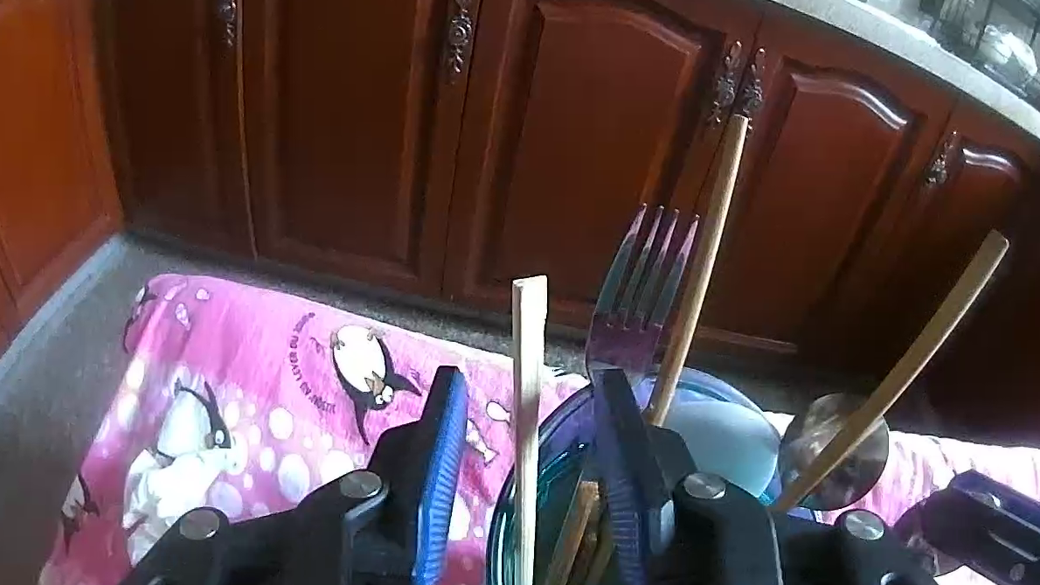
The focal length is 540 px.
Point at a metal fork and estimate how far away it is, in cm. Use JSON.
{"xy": [639, 289], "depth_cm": 15.9}
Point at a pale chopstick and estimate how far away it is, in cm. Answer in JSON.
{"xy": [527, 292], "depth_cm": 11.6}
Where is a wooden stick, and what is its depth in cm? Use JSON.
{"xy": [988, 257], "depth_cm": 11.5}
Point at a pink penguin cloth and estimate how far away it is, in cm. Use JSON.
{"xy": [251, 395], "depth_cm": 24.8}
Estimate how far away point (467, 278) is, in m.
1.01
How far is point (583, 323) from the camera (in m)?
1.04
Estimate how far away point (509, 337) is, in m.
1.11
